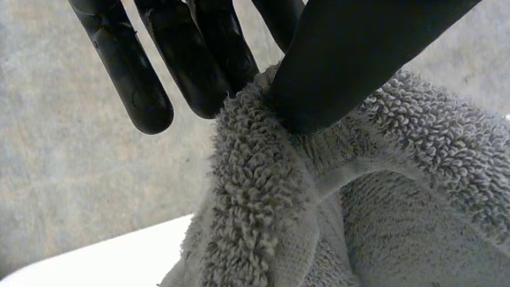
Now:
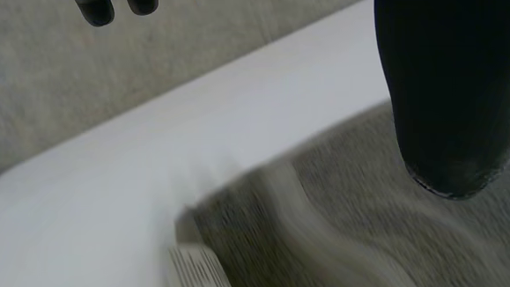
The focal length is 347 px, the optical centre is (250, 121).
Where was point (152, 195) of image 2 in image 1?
out of view
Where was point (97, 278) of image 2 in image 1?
out of view
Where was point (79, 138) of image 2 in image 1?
[99, 246]
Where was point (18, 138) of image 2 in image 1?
[42, 236]
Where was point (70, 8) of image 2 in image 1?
[124, 124]
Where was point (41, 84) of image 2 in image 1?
[79, 187]
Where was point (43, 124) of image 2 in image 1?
[70, 226]
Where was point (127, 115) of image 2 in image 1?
[149, 231]
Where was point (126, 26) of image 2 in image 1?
[168, 146]
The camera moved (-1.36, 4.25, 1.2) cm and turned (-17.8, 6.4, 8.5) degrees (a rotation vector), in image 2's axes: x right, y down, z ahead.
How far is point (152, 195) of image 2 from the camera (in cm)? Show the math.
Match in image 1: out of view, so can't triangulate
Depth by eye ≈ 37.8 cm
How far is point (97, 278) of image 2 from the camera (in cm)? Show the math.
Match in image 1: out of view, so can't triangulate
Depth by eye ≈ 30.5 cm
